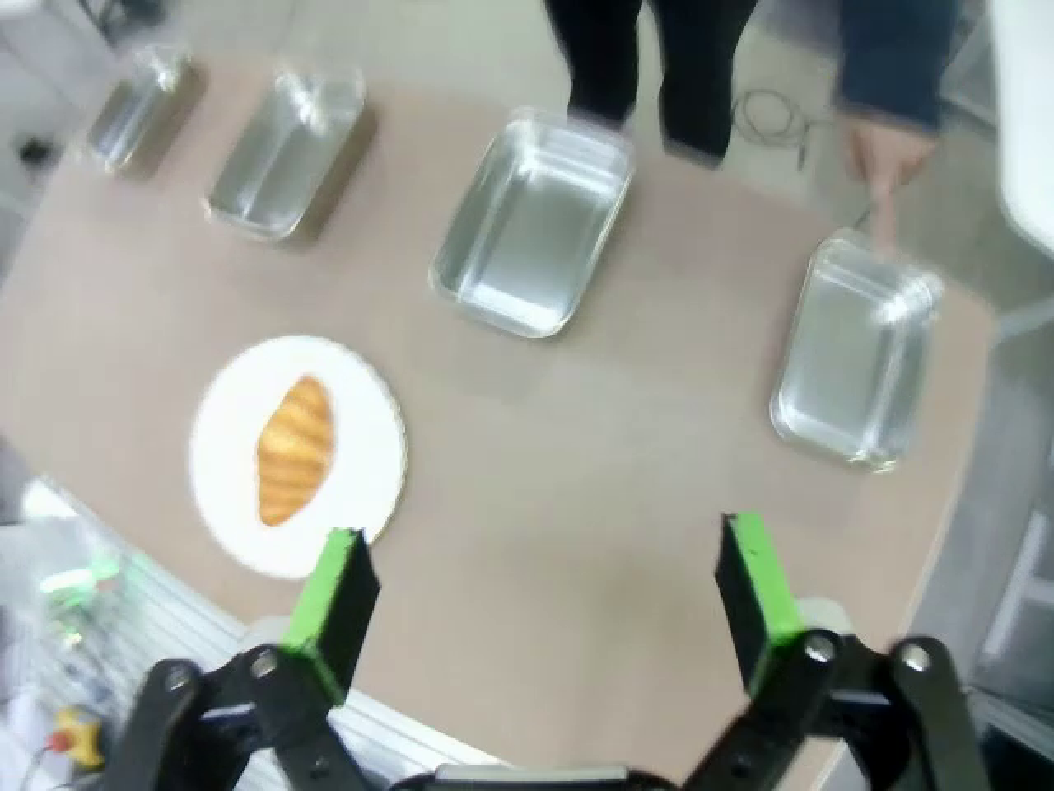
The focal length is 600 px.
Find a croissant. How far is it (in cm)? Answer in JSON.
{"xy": [293, 449], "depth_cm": 48.7}
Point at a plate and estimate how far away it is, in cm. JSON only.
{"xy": [356, 495], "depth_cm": 50.7}
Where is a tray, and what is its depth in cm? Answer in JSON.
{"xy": [529, 231], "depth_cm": 53.2}
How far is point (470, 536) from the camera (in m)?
0.51
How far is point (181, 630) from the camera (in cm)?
66.7
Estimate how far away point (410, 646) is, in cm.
50.1
